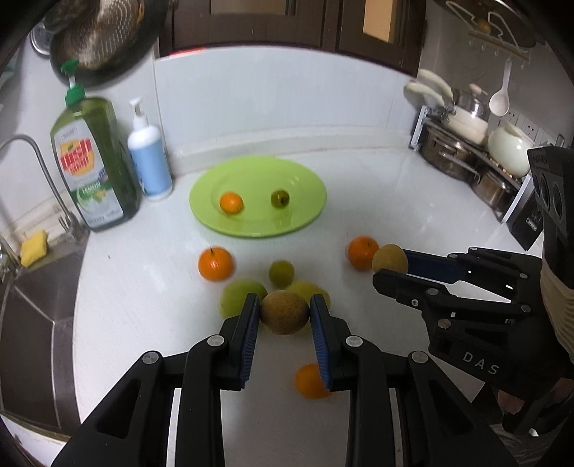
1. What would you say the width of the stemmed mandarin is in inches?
~1.7in
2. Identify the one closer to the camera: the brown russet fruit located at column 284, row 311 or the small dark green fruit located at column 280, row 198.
the brown russet fruit
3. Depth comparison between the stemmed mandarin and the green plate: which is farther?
the green plate
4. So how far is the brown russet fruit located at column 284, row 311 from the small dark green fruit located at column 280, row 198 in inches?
~9.2in
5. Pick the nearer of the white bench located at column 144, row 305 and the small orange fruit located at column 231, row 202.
the white bench
